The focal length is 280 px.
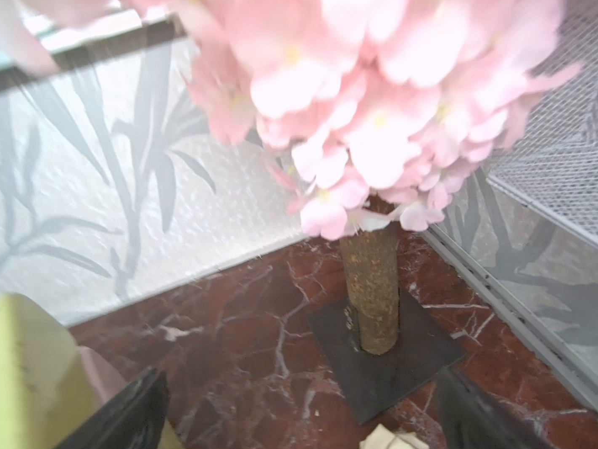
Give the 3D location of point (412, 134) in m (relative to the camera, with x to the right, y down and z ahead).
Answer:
(0.045, -0.033, 0.111)

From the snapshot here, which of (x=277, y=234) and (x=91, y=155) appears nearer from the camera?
(x=91, y=155)

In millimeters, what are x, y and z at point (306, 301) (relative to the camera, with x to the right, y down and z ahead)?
(12, 110, 441)

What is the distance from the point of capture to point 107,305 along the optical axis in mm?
563

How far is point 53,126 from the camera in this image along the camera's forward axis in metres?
0.40

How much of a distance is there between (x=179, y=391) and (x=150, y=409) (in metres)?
0.35

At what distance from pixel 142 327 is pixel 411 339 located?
424 mm

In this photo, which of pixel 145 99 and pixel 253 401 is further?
pixel 145 99

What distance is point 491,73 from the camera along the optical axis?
0.10 m

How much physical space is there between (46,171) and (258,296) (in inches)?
14.40

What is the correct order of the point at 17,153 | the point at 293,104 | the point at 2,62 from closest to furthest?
the point at 293,104 → the point at 2,62 → the point at 17,153

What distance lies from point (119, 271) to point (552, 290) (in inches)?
26.77

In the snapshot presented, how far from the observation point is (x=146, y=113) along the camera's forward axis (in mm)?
419

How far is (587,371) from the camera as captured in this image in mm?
326

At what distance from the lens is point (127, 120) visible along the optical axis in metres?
0.42

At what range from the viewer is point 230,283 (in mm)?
508

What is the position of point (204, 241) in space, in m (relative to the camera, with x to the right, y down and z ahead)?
(-0.181, 0.030, 0.549)

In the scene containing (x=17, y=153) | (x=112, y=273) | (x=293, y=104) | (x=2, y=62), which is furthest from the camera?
(x=112, y=273)

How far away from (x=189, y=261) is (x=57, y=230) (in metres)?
0.21

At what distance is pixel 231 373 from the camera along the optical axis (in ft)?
1.26

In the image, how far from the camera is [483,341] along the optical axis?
0.34 m

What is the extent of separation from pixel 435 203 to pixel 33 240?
605 mm

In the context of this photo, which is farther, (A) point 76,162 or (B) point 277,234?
(B) point 277,234
